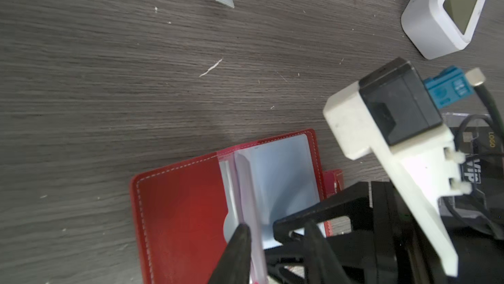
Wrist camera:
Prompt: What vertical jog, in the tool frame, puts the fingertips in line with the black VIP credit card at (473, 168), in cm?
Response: down: 7.3 cm

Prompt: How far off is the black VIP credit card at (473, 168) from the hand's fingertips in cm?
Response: around 26.4 cm

